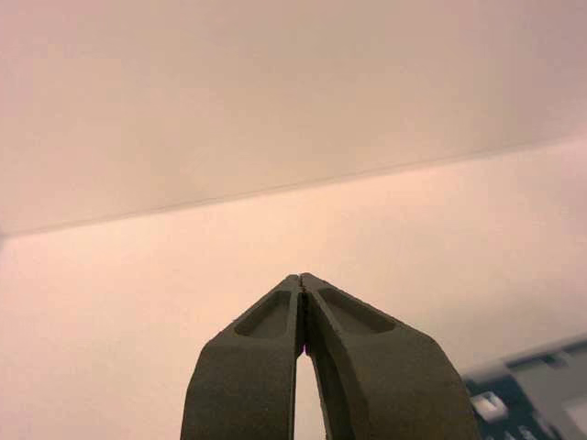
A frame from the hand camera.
Question: Which sits further from the lens, the spot at pixel (74, 151) or the spot at pixel (193, 184)?
Answer: spot at pixel (193, 184)

Question: Which sits further from the lens, the spot at pixel (373, 68) or the spot at pixel (50, 332)?
Answer: spot at pixel (373, 68)

Question: Which sits further from the lens, the spot at pixel (548, 191) or the spot at pixel (138, 337)?
Answer: spot at pixel (548, 191)

Question: how far is it the spot at pixel (232, 76) to the spot at pixel (548, 191)
Report lengths in cm.
Answer: 53.0

Question: Please report the distance between the lens and the spot at pixel (232, 76). Report lengths in cm.
Answer: 51.8

